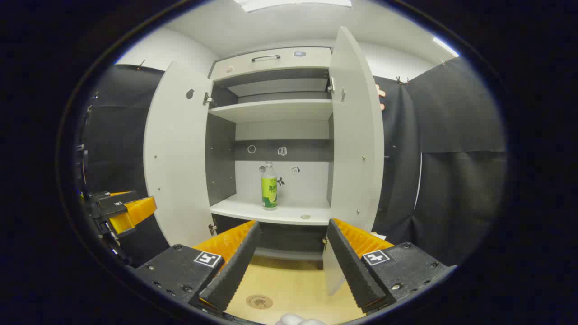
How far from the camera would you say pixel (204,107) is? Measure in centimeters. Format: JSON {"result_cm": 44.2}
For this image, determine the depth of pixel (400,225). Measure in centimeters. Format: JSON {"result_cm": 83.7}
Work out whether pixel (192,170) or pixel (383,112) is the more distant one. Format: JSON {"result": "pixel (383,112)"}
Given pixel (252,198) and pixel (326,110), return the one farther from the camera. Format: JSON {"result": "pixel (252,198)"}
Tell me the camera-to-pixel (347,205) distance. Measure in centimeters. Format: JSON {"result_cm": 27.8}
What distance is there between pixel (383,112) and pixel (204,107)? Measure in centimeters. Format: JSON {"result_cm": 109.0}
